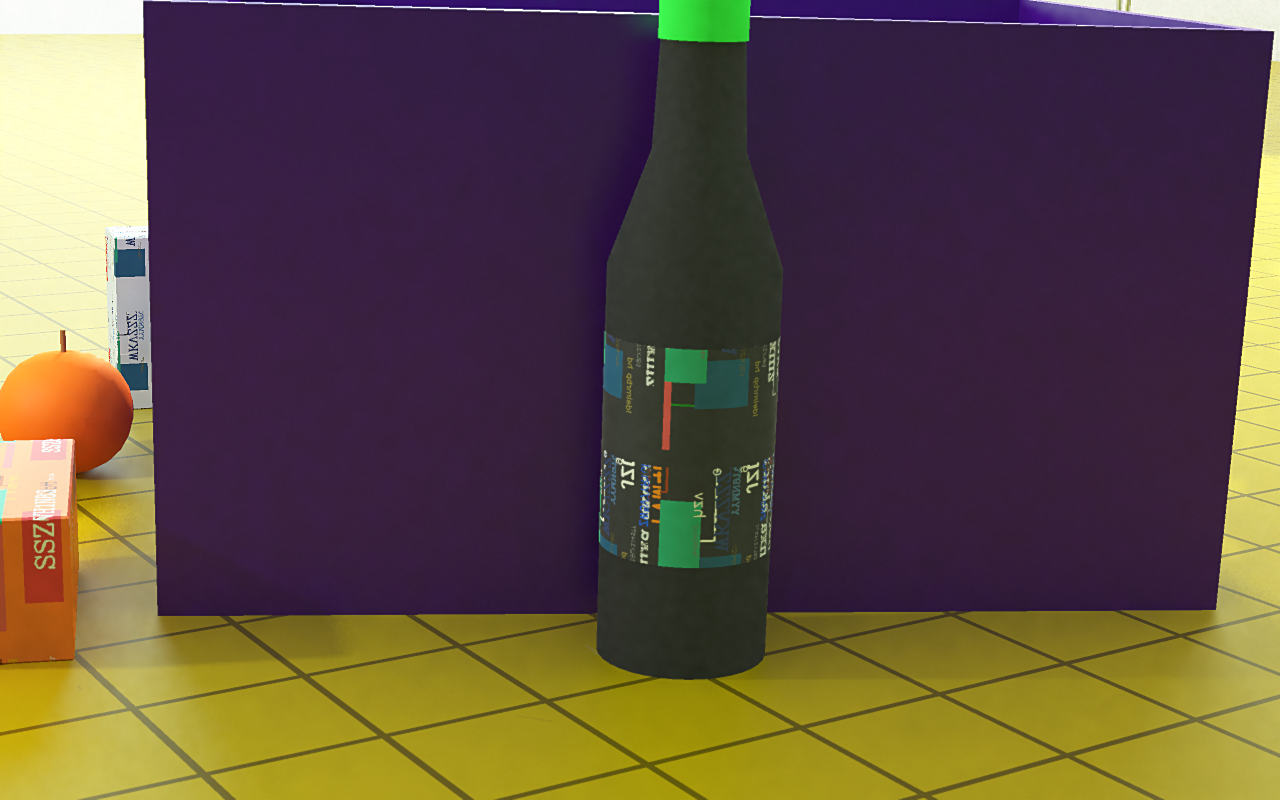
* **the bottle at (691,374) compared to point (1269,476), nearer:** bottle at (691,374)
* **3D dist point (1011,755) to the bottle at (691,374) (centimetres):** 16
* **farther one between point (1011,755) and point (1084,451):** point (1084,451)
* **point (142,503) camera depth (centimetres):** 88
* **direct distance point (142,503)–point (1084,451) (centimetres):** 40
